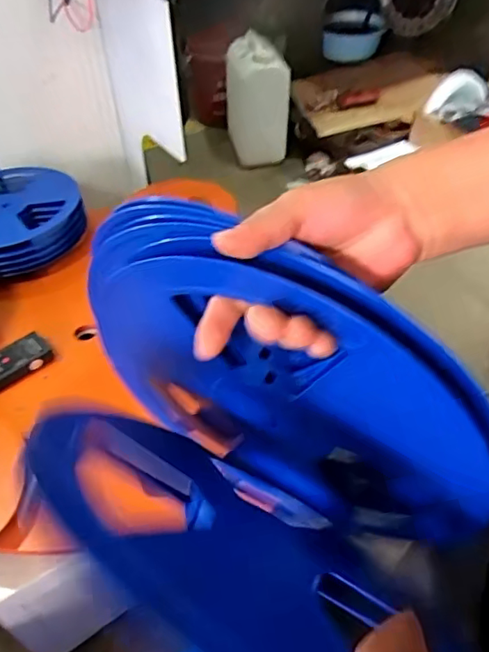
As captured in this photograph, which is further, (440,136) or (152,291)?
(440,136)

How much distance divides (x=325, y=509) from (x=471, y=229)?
0.29 meters

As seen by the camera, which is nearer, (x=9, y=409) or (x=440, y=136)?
(x=9, y=409)

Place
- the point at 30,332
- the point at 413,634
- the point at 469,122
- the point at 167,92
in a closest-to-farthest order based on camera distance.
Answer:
the point at 413,634
the point at 30,332
the point at 167,92
the point at 469,122

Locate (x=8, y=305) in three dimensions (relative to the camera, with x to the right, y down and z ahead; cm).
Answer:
(-47.4, -3.9, 109.3)

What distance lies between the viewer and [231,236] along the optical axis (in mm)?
298

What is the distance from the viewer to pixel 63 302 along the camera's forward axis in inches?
44.39

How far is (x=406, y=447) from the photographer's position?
1.190ft

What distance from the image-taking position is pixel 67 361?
39.20 inches

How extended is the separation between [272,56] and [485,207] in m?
2.23

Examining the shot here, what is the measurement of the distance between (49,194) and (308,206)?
1.06m

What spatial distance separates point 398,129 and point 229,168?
721mm

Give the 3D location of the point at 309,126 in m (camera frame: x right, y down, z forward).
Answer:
(0.268, -0.821, 2.396)

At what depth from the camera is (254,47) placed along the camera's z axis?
2.35m

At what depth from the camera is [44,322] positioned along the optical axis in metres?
1.05

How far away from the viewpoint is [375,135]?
241.9 cm

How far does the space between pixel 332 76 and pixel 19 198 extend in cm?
188.9

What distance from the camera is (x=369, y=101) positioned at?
253.0cm

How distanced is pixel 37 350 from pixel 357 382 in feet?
2.52

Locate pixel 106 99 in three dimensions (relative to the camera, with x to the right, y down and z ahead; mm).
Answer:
(-371, -600, 1521)

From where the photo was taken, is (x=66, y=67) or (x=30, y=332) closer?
(x=30, y=332)

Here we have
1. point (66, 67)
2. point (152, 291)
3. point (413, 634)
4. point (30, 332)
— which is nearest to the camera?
point (413, 634)

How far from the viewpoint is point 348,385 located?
1.185 ft
